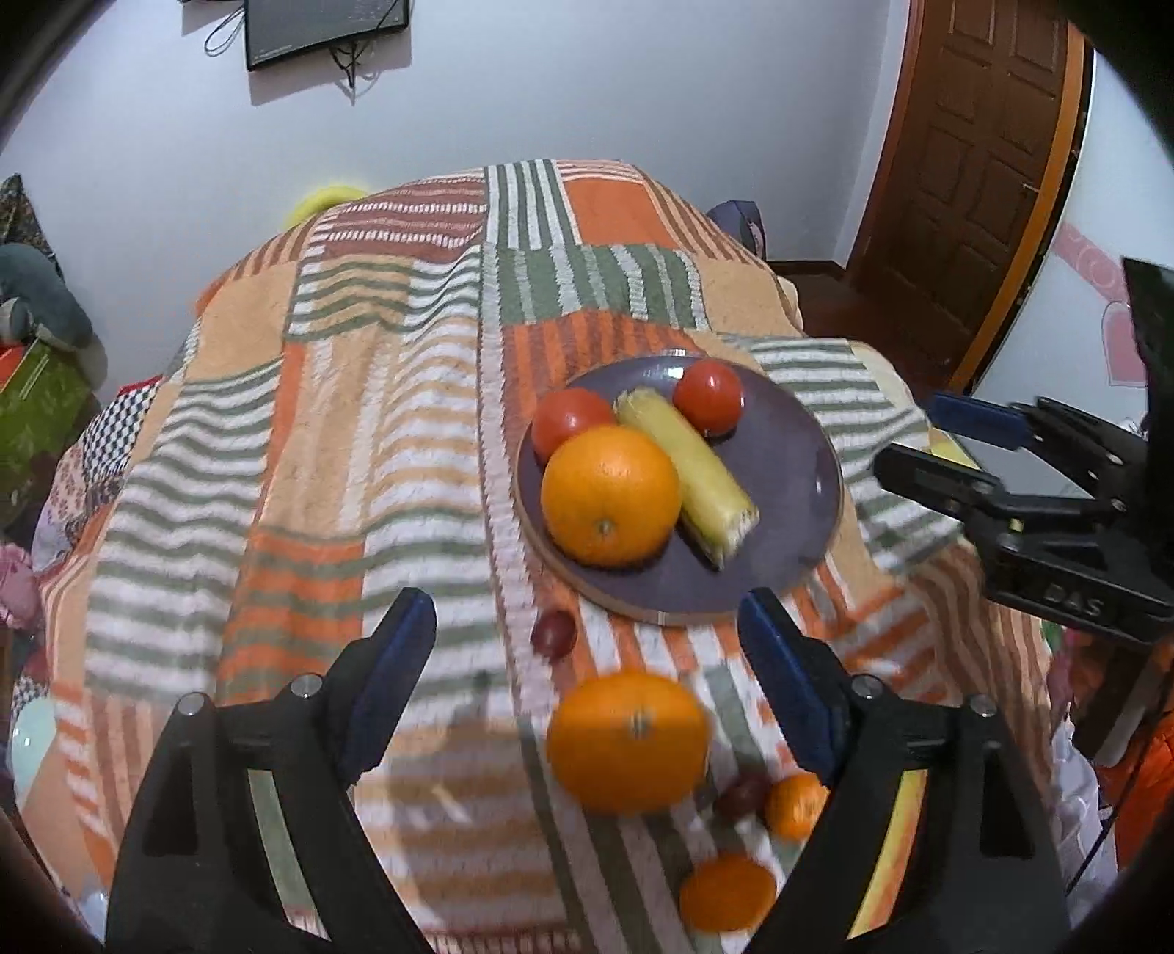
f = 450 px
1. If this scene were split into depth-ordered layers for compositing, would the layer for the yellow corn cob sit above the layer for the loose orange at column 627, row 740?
no
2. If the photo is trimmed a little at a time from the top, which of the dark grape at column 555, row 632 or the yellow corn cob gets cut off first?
the yellow corn cob
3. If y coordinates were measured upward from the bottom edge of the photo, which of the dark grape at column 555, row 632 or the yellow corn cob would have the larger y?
the yellow corn cob
